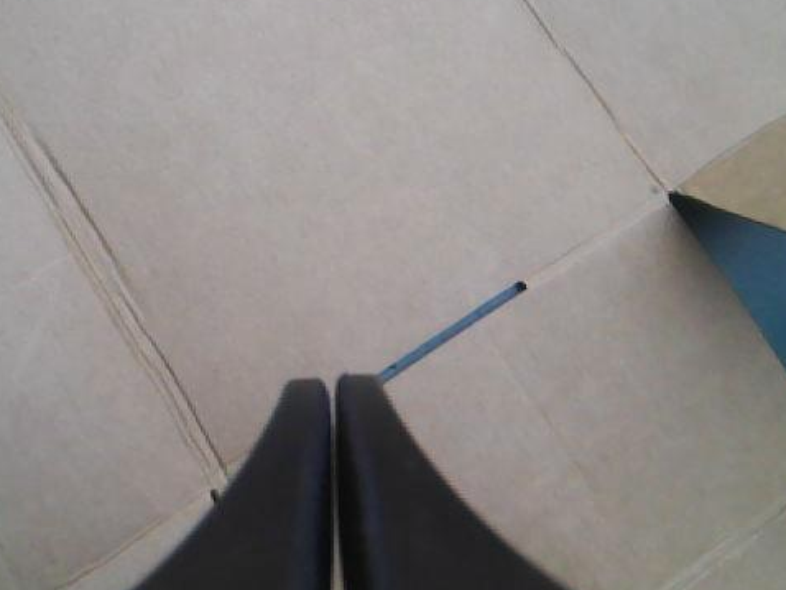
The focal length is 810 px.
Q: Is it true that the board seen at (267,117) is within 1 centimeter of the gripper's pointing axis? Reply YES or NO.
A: NO
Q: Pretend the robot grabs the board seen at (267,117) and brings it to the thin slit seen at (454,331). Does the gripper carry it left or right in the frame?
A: right
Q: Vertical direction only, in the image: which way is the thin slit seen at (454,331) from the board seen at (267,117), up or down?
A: down
